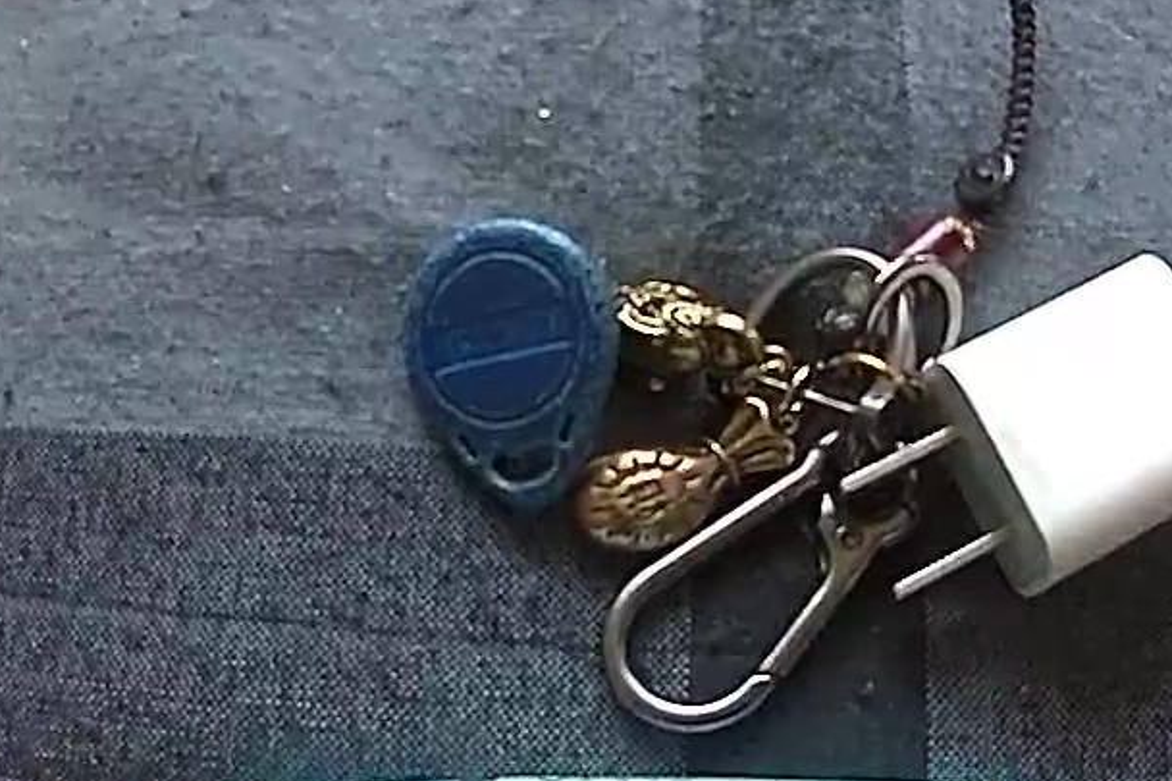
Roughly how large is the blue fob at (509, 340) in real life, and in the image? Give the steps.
Physical size ≈ 3.0 cm
Edges: (466, 470), (547, 227)
Size in pixels = √((547 - 466)² + (470 - 227)²) = 256 px
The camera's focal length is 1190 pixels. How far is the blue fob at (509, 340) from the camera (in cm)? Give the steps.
Distance from the camera = focal length · physical size / size in pixels = 1190 · 3.0 / 256 = 13.9 cm
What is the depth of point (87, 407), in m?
0.143
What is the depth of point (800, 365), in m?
0.140
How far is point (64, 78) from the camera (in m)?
0.155
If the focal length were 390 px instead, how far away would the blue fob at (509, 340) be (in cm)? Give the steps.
Distance from the camera = focal length · physical size / size in pixels = 390 · 3.0 / 256 = 4.6 cm
